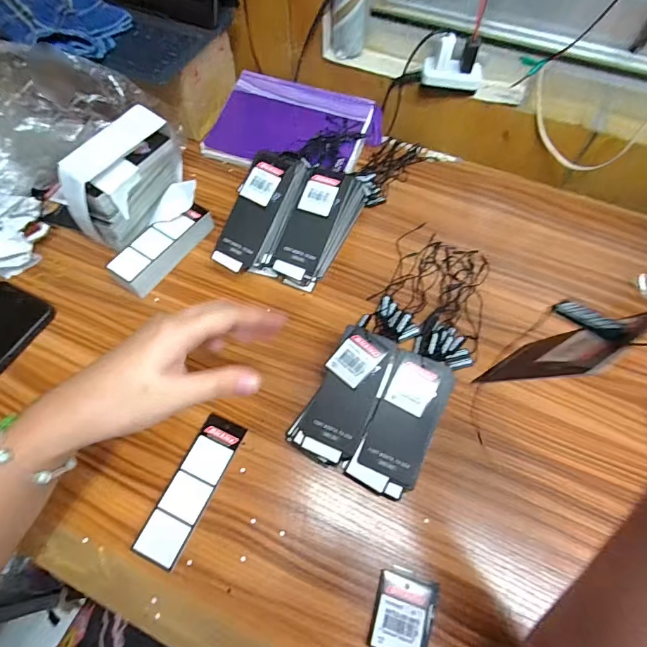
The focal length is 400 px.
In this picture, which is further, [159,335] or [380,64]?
[380,64]

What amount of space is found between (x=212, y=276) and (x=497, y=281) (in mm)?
326

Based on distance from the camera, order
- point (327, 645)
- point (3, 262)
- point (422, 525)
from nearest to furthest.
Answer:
1. point (327, 645)
2. point (422, 525)
3. point (3, 262)

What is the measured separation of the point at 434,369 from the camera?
1.174 feet

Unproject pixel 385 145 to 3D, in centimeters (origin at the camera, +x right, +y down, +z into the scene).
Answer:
(8.7, -25.2, 56.2)

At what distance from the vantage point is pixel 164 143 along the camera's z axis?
0.441 metres

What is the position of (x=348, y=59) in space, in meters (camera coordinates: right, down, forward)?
(0.033, -0.353, 0.531)

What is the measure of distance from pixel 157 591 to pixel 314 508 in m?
0.134

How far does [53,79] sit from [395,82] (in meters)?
0.417

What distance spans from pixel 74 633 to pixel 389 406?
35.5cm

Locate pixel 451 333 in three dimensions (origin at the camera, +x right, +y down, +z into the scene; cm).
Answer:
(13.3, 1.1, 41.0)

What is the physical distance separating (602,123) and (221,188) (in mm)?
486

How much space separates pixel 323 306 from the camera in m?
0.429

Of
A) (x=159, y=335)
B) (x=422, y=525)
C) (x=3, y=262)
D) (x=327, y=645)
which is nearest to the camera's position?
(x=159, y=335)

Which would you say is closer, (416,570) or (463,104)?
(416,570)

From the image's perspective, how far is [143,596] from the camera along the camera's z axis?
304 millimetres

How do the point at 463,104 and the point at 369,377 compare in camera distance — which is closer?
the point at 369,377

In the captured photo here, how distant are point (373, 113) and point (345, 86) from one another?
0.188 ft

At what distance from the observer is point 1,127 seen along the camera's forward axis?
0.449 m

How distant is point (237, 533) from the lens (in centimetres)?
32.7

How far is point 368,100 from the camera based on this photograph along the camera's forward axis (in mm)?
556

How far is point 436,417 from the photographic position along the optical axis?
1.134ft

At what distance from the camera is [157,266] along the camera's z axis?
42.7 centimetres
